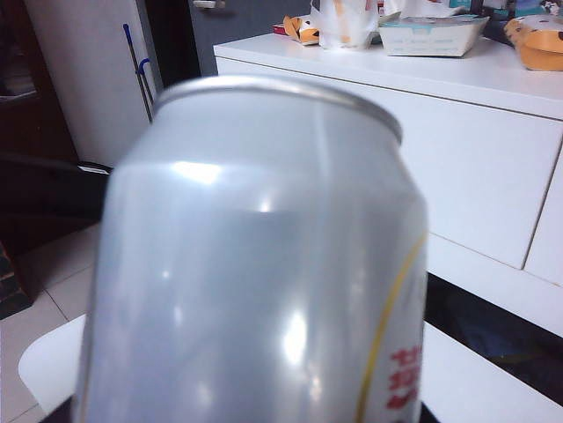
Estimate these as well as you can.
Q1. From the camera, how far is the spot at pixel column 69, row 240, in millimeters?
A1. 2133 millimeters

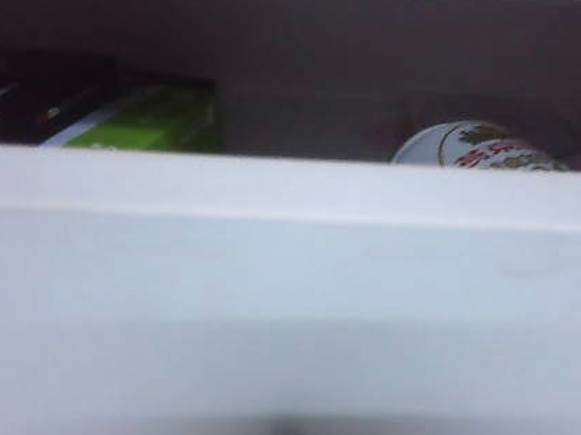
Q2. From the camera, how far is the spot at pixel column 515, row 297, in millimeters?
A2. 91 millimeters

